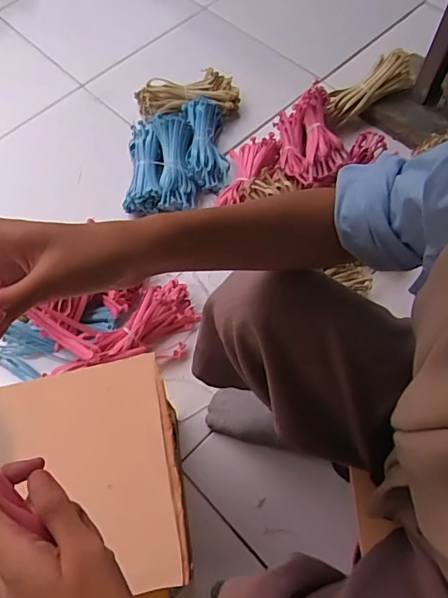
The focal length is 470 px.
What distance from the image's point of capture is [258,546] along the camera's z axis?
661 mm

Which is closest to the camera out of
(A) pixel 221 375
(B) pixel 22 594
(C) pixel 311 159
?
(B) pixel 22 594

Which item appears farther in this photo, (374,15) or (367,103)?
(374,15)

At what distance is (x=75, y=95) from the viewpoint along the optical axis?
3.466 ft

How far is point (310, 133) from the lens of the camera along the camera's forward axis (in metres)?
0.87

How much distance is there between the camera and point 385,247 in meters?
0.36

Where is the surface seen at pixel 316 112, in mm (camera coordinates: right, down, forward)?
(176, -353, 884)

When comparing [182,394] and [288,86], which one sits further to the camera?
[288,86]

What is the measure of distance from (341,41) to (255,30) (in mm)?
262

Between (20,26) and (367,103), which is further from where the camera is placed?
(20,26)

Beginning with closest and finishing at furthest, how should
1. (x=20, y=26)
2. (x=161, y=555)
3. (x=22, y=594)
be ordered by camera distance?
(x=22, y=594)
(x=161, y=555)
(x=20, y=26)

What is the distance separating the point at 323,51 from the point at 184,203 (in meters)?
0.74

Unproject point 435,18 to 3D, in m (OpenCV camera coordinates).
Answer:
(0.503, -0.668, 1.112)

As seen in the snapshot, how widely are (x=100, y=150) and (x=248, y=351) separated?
0.95m

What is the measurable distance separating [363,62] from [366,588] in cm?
102.5

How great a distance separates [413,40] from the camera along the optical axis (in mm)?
1123

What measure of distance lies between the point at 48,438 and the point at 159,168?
0.58m

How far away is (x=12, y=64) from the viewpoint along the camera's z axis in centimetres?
115.9

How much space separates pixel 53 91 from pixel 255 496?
3.443 ft

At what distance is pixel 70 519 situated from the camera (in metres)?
0.24

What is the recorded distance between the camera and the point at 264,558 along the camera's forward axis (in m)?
0.65

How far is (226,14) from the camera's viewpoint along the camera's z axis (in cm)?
115.1

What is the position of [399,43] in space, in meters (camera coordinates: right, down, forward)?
(0.415, -0.602, 1.101)
